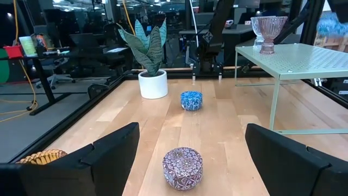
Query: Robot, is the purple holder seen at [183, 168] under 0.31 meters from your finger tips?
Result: Yes.
